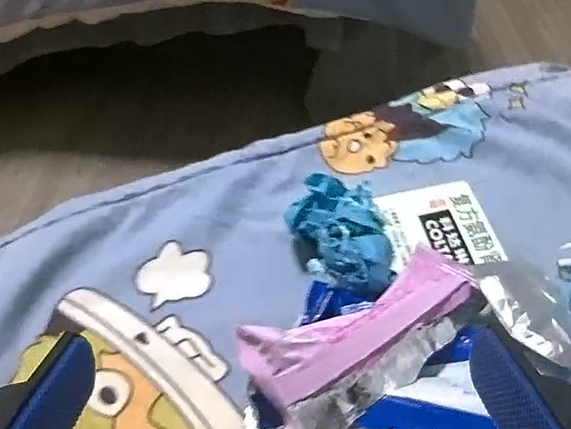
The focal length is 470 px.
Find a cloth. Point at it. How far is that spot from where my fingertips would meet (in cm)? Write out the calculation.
Where the fingertips would meet: pixel (282, 325), depth ≈ 13.1 cm
Cloth: pixel (336, 216), depth ≈ 23.6 cm
Forward = object depth - fingertip depth = 23.6 - 13.1 = 10.5 cm
Right of the fingertips ≈ 2.7 cm
Down from the fingertips ≈ -2.8 cm
Total distance = √(forward² + right² + down²) = √(10.5² + 2.7² + (-2.8)²) = 11.2 cm
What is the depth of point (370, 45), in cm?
59.1
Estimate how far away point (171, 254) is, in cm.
27.3
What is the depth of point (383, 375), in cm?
17.4
